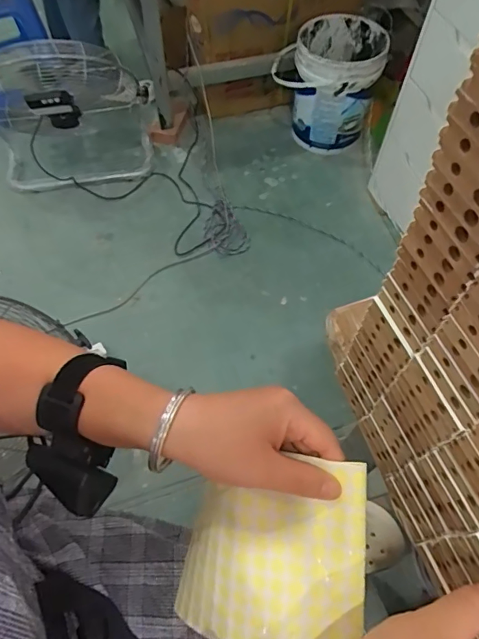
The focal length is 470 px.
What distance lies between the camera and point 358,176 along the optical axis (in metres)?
1.796

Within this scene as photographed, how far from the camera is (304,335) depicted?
1.385 m

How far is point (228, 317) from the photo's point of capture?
1.454m

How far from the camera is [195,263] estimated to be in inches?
60.87

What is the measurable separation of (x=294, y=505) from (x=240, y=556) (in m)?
0.051

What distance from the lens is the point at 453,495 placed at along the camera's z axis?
30.5 centimetres

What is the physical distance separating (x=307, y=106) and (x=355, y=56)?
10.40 inches

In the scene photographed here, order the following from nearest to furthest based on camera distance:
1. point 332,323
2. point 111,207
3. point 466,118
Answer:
point 466,118, point 332,323, point 111,207

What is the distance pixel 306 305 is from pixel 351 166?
0.683m

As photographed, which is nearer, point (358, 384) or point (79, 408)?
point (79, 408)

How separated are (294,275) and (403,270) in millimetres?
1218

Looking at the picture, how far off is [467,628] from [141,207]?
5.252ft

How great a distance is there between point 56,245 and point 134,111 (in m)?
0.595

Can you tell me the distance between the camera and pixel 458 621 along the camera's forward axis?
24.7cm

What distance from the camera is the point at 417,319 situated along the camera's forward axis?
0.292 metres

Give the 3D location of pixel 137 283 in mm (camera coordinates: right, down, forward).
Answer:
(-331, -119, 1518)

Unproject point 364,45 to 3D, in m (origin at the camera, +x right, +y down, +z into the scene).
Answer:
(0.434, -0.949, 1.591)

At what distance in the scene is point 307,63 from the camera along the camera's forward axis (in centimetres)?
146.7

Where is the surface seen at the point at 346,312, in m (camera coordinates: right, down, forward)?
(0.109, -0.008, 0.483)

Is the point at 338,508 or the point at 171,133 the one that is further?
the point at 171,133

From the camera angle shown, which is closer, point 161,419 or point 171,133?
point 161,419

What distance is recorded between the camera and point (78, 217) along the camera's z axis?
1659mm

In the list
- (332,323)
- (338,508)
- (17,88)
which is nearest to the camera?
(338,508)
